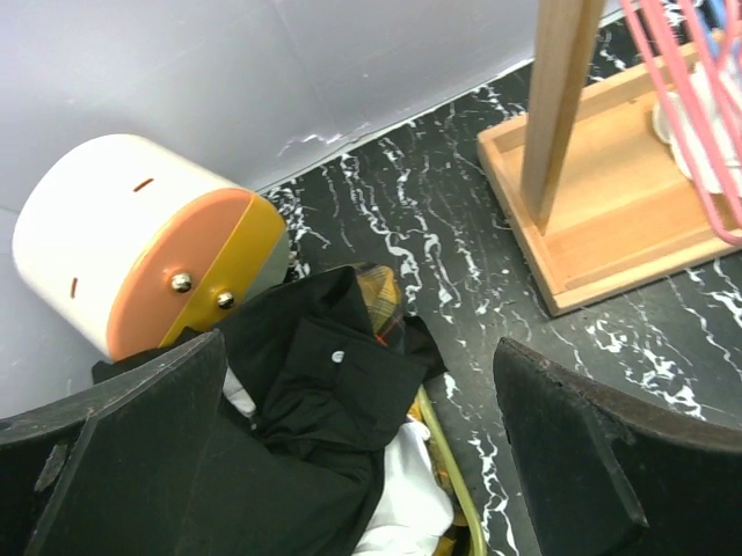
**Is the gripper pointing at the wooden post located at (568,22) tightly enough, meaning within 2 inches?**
no

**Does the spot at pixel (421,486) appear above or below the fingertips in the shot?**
below

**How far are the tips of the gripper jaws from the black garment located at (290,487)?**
9.4 inches

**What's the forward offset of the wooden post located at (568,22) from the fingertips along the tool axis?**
8.2 inches

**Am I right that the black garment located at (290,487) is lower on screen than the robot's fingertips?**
yes

